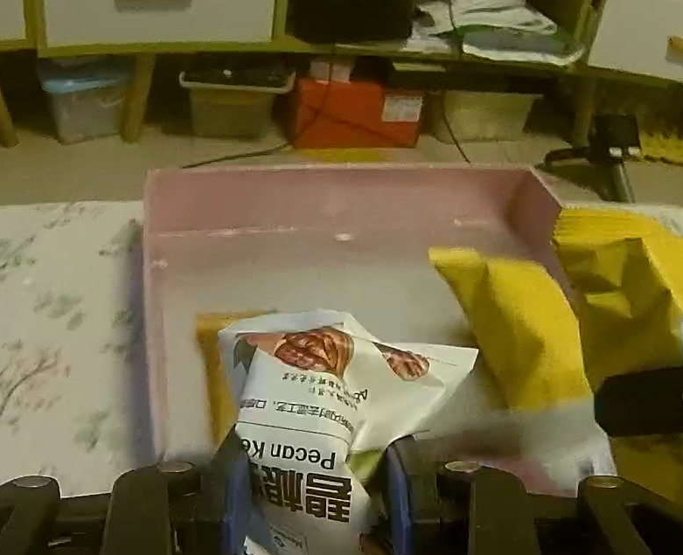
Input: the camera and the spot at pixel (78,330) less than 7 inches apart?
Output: No
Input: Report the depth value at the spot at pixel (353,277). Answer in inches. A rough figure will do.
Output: The spot at pixel (353,277) sits about 15 inches away.
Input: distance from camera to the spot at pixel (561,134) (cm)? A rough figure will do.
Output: Roughly 130 centimeters from the viewpoint.
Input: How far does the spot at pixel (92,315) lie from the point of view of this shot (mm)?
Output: Approximately 340 millimeters.
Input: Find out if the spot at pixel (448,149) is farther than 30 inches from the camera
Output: Yes
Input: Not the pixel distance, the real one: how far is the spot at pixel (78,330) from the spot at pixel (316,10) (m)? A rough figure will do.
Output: Looks like 0.79 meters.
